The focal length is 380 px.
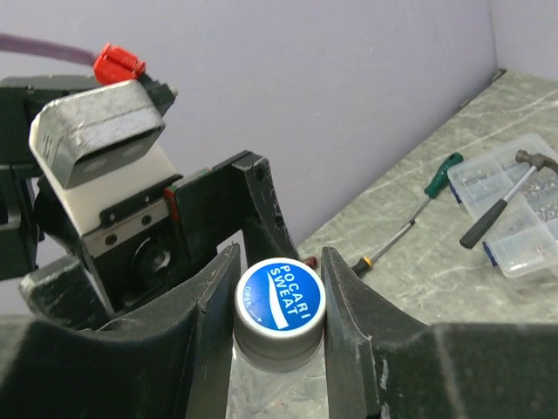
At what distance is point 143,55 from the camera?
1.635ft

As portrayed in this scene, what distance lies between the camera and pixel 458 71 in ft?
2.264

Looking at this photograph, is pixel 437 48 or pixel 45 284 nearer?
pixel 45 284

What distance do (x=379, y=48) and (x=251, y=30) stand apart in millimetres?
221

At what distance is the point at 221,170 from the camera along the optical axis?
22.0 cm

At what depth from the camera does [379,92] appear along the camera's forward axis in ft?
2.127

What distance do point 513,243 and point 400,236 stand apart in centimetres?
17.4

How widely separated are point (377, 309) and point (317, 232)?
623 mm

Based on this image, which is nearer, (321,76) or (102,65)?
(102,65)

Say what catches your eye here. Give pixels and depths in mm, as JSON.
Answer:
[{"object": "hammer", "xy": [508, 196], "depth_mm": 475}, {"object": "green-handled screwdriver", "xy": [443, 167], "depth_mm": 601}]

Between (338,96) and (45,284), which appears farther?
(338,96)

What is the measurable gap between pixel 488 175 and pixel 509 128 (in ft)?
0.472

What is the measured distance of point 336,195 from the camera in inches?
28.04

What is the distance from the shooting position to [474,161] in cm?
55.6

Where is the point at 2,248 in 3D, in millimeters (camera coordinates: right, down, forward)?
(-158, 22, 222)

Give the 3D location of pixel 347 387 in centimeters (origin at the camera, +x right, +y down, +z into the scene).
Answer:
(1.3, 3.3, 6.9)

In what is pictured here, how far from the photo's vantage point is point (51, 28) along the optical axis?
0.454 meters

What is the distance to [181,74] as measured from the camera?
52.4 cm
